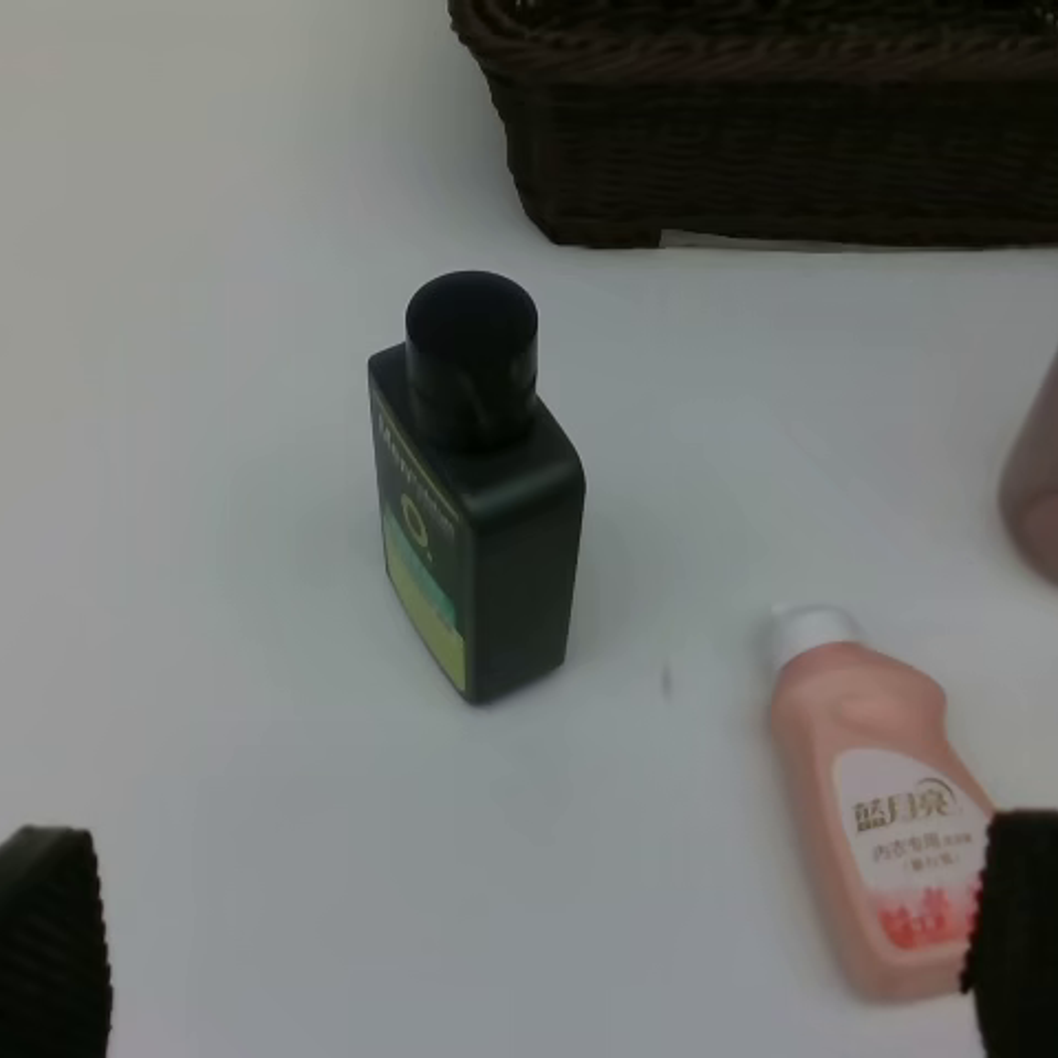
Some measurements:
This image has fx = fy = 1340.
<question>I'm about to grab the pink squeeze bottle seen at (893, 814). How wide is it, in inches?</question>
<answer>1.9 in</answer>
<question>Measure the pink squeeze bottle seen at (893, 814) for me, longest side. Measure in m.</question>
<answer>0.114 m</answer>
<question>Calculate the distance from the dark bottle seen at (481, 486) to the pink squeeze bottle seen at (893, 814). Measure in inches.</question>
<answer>5.7 in</answer>
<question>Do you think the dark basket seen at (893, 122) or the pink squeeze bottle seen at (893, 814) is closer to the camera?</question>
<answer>The pink squeeze bottle</answer>
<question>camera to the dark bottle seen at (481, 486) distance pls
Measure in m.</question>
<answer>0.341 m</answer>
